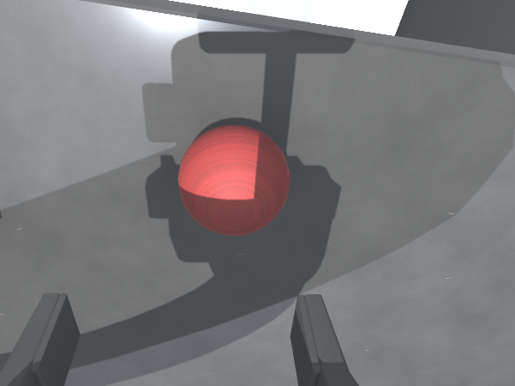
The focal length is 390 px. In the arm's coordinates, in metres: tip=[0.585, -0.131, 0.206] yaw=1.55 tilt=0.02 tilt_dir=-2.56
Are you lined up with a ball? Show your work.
Ball: pixel (234, 180)
Where the gripper would land: (204, 108)
Error right in the image ≈ 0.018 m
Error up in the image ≈ -0.014 m
Image right, in the arm's axes = (cos(yaw), sin(yaw)) = (cos(1.55), sin(1.55)) = (0.021, 1.000)
Image up, in the arm's axes = (-sin(yaw), cos(yaw)) = (-1.000, 0.021)
Move = error right * image right + error up * image up = 0.018 * (0.021, 1.000) + (-0.014) * (-1.000, 0.021) = (0.014, 0.018) m
New position = tip + move = (0.585, -0.131) + (0.014, 0.018) = (0.599, -0.113) m
Distance to move = sqrt(0.014^2 + 0.018^2) = 0.023 m
Lined up (within 0.02 m)? 0.023 >= 0.02, so no
